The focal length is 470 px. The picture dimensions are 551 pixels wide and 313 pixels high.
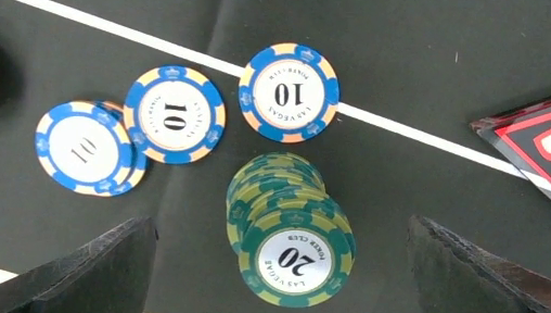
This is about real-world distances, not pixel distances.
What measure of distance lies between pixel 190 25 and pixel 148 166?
0.207ft

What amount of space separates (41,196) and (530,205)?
0.715ft

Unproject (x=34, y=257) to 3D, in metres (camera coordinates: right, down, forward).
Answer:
(-0.116, 0.048, 0.225)

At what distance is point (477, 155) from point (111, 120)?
0.151 meters

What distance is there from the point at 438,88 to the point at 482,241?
75 millimetres

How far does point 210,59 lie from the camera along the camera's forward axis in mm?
188

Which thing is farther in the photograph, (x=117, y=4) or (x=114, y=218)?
(x=114, y=218)

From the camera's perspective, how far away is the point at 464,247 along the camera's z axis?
0.374 feet

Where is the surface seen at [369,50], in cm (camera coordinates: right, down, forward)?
(3.6, -4.1, 18.4)

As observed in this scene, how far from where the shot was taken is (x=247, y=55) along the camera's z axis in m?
0.187

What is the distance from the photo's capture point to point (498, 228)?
208 mm

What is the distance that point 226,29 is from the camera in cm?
18.3

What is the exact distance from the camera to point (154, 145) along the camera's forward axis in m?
0.192

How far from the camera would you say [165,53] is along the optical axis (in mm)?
188

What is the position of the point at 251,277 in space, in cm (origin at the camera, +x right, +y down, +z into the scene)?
(-0.9, 4.2, 16.4)

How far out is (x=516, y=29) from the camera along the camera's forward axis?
0.178 meters

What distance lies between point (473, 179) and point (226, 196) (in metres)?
0.107

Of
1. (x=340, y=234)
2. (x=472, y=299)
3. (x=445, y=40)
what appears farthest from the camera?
(x=445, y=40)

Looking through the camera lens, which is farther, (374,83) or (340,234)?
(374,83)

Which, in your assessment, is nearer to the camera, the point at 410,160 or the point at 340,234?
the point at 340,234

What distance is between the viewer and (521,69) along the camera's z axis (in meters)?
0.183

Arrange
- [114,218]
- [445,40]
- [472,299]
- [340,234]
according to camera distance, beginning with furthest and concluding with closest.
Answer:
1. [114,218]
2. [445,40]
3. [340,234]
4. [472,299]

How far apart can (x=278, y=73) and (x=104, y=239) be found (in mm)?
95
